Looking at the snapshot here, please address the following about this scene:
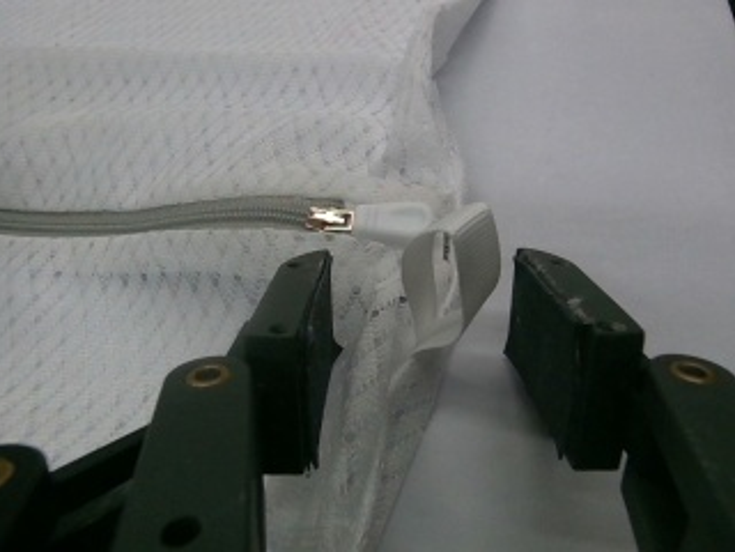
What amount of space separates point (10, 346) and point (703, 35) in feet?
0.724

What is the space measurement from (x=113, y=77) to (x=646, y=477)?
19.0 centimetres

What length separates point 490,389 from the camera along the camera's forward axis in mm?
99

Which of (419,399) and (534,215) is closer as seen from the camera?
(419,399)

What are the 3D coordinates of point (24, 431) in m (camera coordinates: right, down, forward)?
(-0.070, 0.032, 0.105)

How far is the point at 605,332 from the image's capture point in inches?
2.68

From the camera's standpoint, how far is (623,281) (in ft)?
0.375

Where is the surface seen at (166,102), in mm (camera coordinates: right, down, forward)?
(-65, -57, 166)

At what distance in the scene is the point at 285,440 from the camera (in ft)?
0.240

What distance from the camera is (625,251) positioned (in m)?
0.118

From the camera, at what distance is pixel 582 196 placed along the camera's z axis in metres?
0.130

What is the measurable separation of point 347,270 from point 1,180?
12.2 cm

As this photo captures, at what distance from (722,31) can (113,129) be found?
0.200 meters

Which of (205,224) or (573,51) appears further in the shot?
(573,51)

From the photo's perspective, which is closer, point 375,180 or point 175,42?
point 375,180

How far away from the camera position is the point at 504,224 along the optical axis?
0.130m

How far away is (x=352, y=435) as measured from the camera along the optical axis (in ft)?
0.307

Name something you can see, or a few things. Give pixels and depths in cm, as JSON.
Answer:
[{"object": "slider", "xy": [327, 215], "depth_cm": 11.8}]
